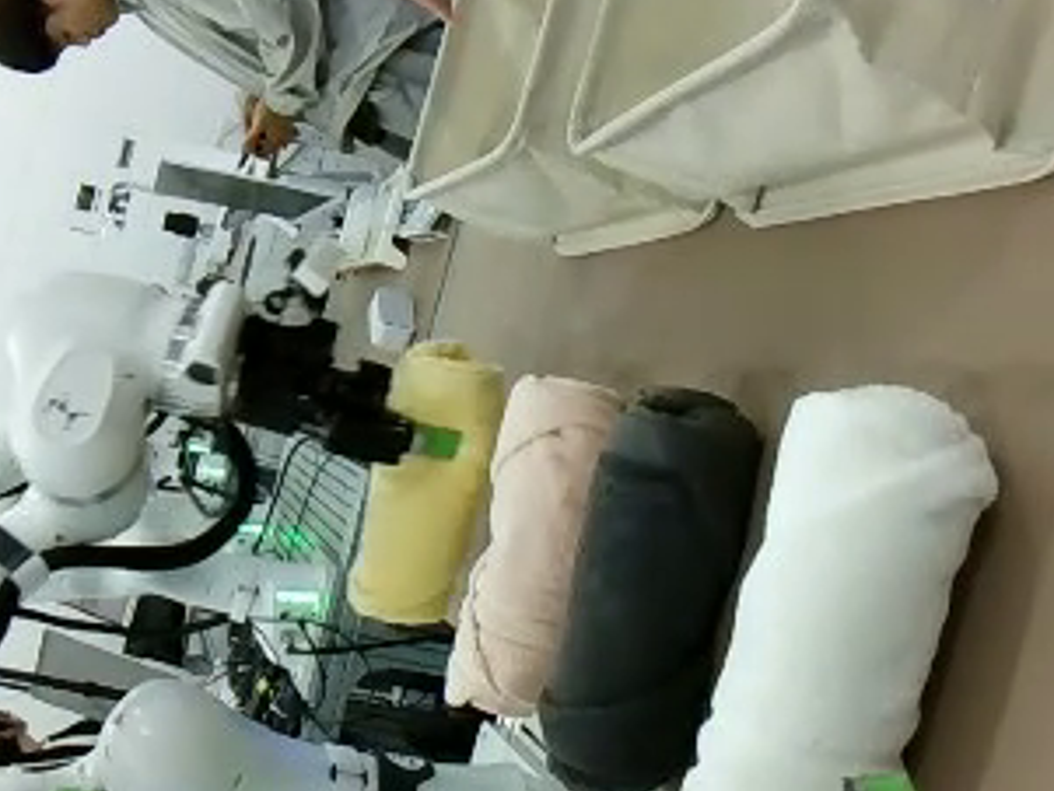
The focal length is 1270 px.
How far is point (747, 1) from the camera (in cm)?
68.3
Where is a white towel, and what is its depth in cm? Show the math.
Position in the image: (821, 631)
Edge pixels: (730, 642), (918, 697)
Size in the image = sqrt((918 - 730)^2 + (697 - 642)^2) = 196 px
Real size ≈ 7.3 cm
Distance from the camera = focal length * real size / size in the image = 1270 * 7.3 / 196 = 47.3 cm
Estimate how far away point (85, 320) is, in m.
0.883
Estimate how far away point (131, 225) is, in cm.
472.2
